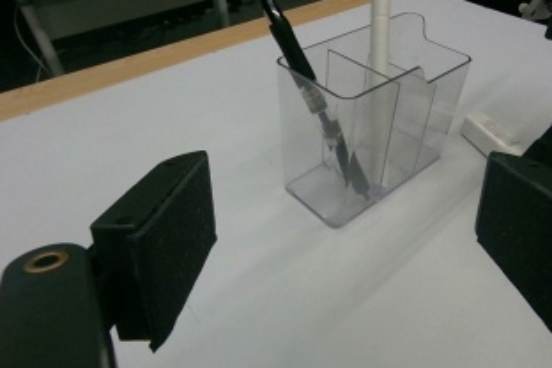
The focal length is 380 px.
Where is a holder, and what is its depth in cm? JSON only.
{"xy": [347, 163], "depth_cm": 22.3}
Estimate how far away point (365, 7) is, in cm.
57.3
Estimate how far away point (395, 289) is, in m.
0.23
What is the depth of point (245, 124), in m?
0.35
